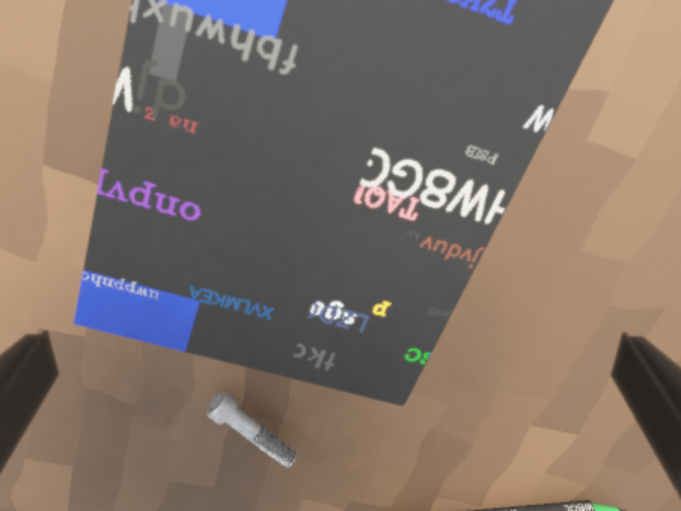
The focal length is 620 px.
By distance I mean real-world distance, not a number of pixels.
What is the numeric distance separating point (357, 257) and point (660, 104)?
113 millimetres

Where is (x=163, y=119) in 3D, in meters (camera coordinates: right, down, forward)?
(-0.052, -0.040, 0.184)

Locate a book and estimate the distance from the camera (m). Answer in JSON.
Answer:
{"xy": [339, 104], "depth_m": 0.182}

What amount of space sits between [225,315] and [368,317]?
0.164 feet

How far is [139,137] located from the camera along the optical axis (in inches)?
7.34

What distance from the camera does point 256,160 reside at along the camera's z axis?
0.190 metres

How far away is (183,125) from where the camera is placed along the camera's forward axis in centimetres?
18.5

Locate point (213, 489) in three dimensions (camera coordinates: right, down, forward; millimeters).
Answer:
(-59, 108, 295)

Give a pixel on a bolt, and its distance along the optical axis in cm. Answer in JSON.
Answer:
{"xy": [249, 427], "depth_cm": 26.4}

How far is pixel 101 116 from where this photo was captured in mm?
205

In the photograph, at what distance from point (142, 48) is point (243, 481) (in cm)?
20.2

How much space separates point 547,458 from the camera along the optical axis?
0.289 m

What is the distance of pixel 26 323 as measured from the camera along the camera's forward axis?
247mm

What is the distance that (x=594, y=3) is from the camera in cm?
16.8

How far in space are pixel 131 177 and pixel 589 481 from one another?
0.247 m

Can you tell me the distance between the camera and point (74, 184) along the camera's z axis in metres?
0.217
